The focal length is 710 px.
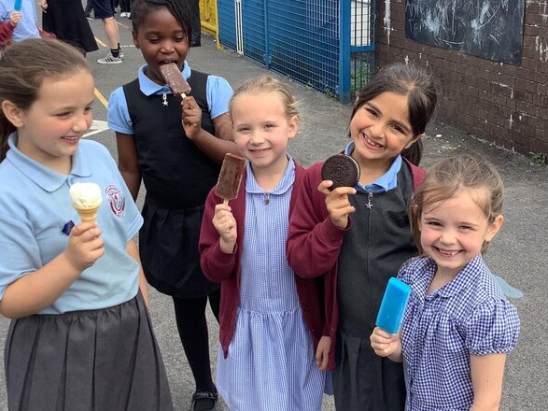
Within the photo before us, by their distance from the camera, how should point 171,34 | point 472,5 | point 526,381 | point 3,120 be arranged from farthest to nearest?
point 472,5, point 526,381, point 171,34, point 3,120

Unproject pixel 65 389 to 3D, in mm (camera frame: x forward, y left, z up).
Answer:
(2268, 661, -583)

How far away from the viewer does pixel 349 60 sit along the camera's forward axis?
910 centimetres

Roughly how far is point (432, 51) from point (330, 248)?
20.5 ft

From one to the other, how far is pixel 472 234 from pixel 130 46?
13.0 m

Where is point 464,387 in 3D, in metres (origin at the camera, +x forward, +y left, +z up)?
(2.04, -0.55, -0.52)

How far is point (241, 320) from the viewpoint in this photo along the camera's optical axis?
8.41 feet

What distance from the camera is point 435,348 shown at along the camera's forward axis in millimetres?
2050

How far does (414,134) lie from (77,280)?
1178 mm

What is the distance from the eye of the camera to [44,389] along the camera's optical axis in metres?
2.24

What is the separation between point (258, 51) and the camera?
12017 millimetres

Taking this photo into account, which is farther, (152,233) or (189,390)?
(189,390)

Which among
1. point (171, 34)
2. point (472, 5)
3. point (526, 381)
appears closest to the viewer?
point (171, 34)

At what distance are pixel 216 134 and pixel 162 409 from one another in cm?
112

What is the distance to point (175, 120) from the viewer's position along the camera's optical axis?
2883 millimetres

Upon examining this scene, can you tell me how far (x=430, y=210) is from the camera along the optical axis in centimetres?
199

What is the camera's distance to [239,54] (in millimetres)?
12901

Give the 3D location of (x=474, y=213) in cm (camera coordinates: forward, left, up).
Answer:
(196, -56, -2)

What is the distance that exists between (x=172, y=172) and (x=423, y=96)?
1.13m

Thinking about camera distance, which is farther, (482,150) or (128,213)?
(482,150)

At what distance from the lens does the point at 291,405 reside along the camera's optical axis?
102 inches

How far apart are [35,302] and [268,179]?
0.87 meters

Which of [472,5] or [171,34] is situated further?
[472,5]
